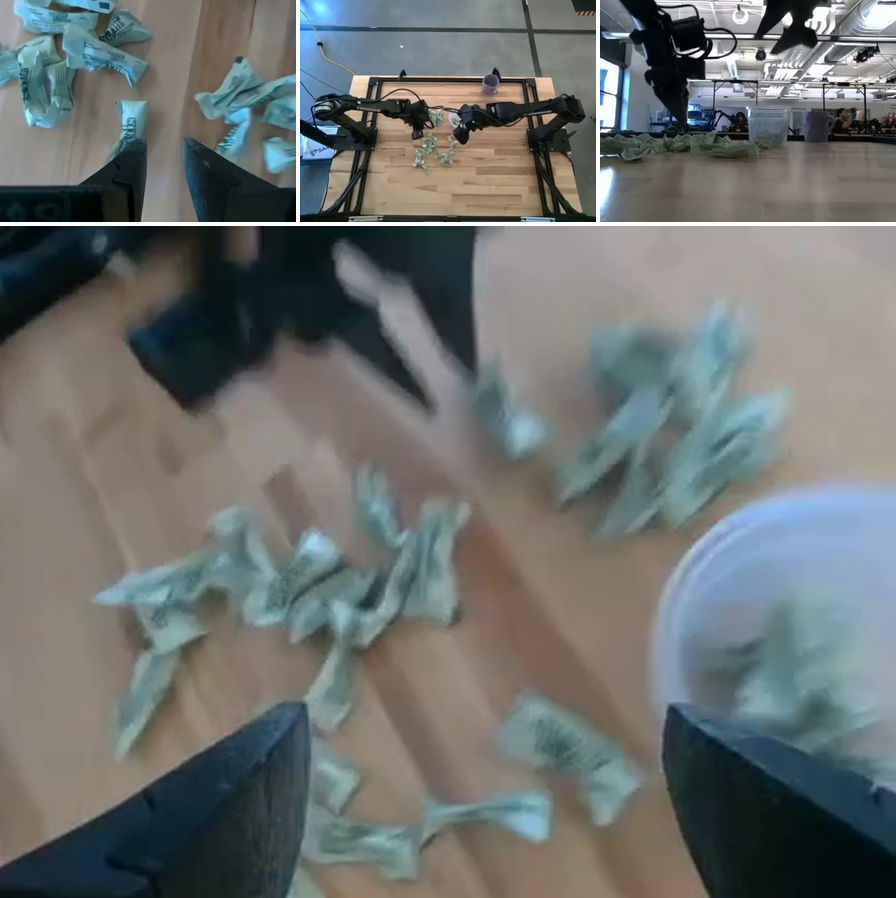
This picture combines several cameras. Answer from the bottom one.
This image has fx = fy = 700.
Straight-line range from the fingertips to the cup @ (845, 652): 22.3 centimeters.
